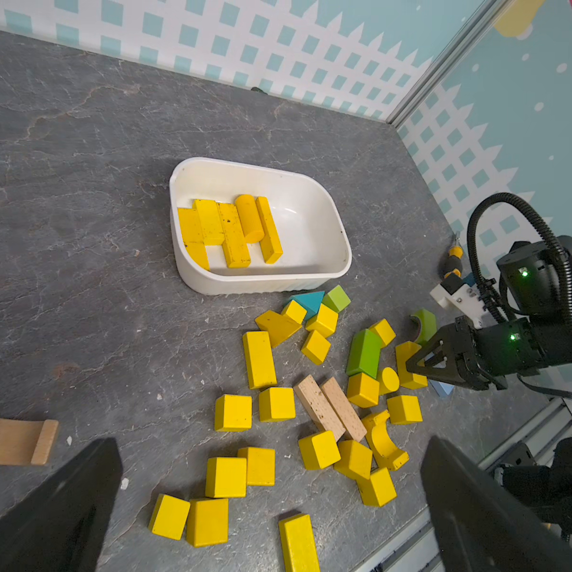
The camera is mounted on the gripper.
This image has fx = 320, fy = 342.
**Question:** how far left-right is the yellow bar at x=271, y=249 relative to the hand
Measure in centimetres.
**Answer:** Right: 0.7 cm

**Question:** Is the yellow cube at x=262, y=457 left or right of the gripper, and by how much? Measure in centimetres.
**Answer:** Left: 0.5 cm

**Question:** Would the gripper have to move left or right to meet the green block at x=367, y=342?
**Answer:** Right

**Question:** lateral delta fingertips to the white tub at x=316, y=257
Measure in centimetres.
**Answer:** Right: 7.8 cm

